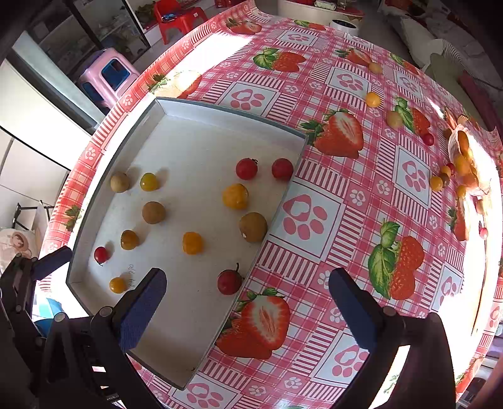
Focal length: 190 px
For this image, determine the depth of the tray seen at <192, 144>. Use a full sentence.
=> The camera is separated from the tray seen at <192, 144> by 22.0 cm.
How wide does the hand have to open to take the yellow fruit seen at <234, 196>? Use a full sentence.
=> For the yellow fruit seen at <234, 196>, the width is 2.5 cm.
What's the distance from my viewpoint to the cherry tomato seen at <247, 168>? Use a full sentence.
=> The cherry tomato seen at <247, 168> sits 18.8 cm from the camera.
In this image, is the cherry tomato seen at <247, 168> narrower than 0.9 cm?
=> no
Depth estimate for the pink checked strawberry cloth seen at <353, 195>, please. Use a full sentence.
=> Seen from the camera, the pink checked strawberry cloth seen at <353, 195> lies at a depth of 18.9 cm.
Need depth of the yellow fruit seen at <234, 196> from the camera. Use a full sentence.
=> Looking through the camera, the yellow fruit seen at <234, 196> is about 17.8 cm away.
